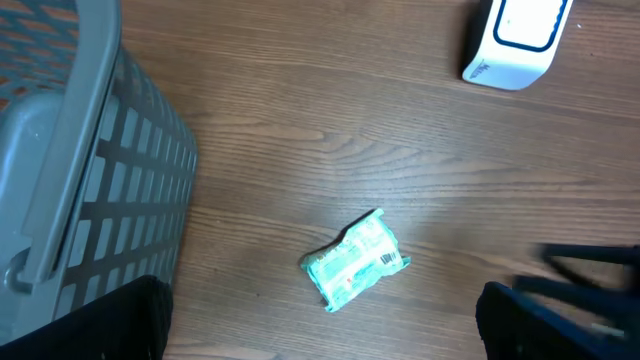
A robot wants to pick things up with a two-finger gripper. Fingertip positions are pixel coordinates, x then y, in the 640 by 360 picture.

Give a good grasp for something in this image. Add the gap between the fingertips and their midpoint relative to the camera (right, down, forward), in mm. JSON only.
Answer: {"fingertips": [[335, 227], [373, 289]], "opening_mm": 90, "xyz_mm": [40, 96, 405]}

